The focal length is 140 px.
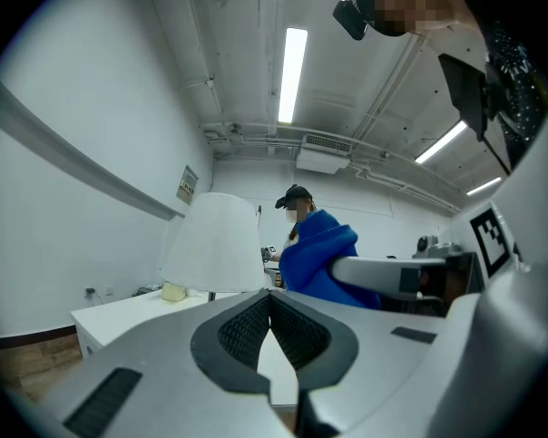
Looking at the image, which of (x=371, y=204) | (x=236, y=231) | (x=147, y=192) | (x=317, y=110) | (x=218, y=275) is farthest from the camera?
(x=371, y=204)

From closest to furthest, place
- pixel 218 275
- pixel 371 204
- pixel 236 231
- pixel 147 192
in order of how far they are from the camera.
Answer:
pixel 218 275 < pixel 236 231 < pixel 147 192 < pixel 371 204

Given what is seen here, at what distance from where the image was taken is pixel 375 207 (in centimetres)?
278.2

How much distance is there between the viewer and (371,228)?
2662 millimetres

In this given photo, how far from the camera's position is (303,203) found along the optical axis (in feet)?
2.94

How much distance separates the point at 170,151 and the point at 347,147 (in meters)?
2.83

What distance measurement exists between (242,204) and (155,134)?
6.061 feet

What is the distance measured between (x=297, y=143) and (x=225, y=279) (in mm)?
2778

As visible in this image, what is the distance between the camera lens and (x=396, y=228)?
2.71 meters

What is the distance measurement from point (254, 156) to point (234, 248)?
2.98m

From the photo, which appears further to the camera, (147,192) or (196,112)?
(196,112)

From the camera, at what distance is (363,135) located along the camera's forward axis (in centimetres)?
221.9

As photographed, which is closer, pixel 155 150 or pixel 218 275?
pixel 218 275

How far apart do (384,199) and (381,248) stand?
118.9 centimetres

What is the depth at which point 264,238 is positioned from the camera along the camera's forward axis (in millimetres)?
2478

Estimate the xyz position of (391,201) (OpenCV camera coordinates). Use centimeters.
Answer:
(297.7, -43.8, 286.4)

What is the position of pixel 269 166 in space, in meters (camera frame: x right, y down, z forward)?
(-0.084, -1.130, 2.826)

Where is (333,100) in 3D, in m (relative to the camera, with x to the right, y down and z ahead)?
(0.972, -1.924, 1.711)

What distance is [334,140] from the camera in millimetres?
2090

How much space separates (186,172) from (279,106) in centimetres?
168.4

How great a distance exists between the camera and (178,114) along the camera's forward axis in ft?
4.59

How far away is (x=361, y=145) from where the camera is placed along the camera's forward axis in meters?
2.47

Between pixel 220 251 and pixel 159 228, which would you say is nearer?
pixel 220 251
